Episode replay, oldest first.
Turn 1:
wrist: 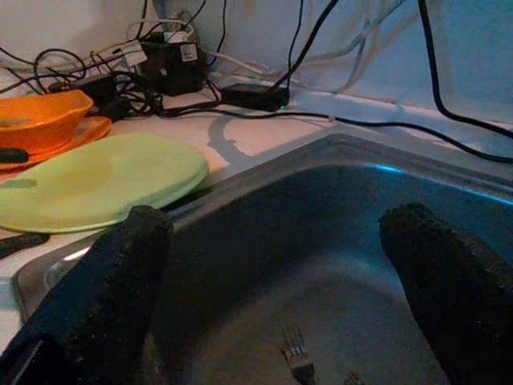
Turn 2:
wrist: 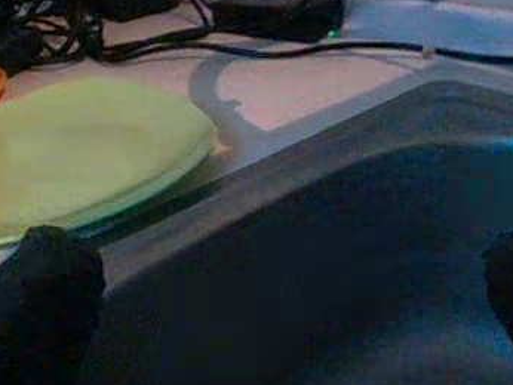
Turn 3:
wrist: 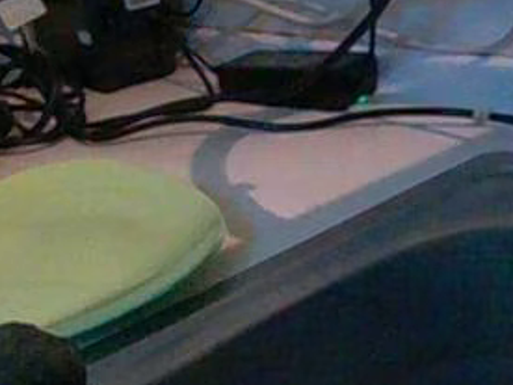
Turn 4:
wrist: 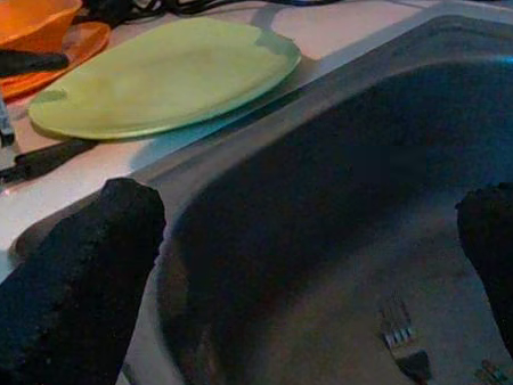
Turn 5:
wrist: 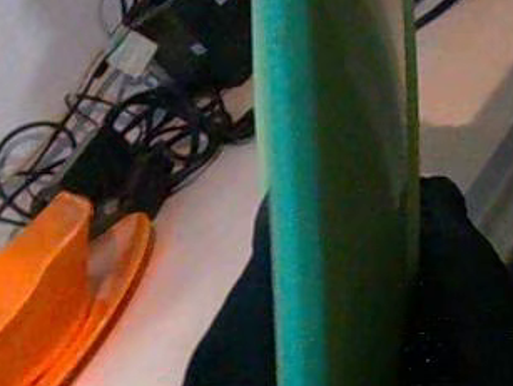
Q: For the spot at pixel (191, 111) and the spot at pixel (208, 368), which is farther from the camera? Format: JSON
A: {"result": "spot at pixel (191, 111)"}
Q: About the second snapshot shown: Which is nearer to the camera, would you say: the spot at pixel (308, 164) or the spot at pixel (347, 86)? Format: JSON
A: {"result": "spot at pixel (308, 164)"}
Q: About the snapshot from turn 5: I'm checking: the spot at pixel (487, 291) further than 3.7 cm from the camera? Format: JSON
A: {"result": true}
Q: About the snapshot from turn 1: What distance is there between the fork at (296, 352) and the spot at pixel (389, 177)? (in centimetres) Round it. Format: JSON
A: {"result_cm": 24}
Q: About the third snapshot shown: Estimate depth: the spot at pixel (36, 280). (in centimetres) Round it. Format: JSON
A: {"result_cm": 40}
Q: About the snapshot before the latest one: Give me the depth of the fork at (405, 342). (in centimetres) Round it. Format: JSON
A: {"result_cm": 38}
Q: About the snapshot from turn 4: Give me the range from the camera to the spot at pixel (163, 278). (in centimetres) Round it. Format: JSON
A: {"result_cm": 25}
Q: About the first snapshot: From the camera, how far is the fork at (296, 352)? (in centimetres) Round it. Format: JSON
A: {"result_cm": 38}
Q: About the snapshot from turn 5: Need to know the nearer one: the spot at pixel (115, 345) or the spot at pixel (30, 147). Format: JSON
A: {"result": "spot at pixel (115, 345)"}
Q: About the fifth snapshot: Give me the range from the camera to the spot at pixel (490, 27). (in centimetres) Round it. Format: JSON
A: {"result_cm": 37}
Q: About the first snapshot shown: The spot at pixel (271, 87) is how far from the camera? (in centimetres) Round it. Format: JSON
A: {"result_cm": 58}
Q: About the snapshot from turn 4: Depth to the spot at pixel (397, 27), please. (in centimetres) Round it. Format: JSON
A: {"result_cm": 44}
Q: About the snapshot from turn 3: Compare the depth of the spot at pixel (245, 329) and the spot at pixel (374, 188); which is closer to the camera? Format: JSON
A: {"result": "spot at pixel (245, 329)"}
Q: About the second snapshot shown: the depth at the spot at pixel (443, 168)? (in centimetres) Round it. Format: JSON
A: {"result_cm": 38}
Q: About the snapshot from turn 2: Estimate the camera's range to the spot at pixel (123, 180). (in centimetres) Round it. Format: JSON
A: {"result_cm": 36}
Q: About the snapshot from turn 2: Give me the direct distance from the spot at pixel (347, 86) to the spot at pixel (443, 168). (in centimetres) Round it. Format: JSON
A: {"result_cm": 12}
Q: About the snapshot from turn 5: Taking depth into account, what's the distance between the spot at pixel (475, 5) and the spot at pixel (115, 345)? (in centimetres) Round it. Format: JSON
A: {"result_cm": 31}
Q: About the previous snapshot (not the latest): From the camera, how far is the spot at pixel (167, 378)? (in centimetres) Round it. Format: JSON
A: {"result_cm": 20}
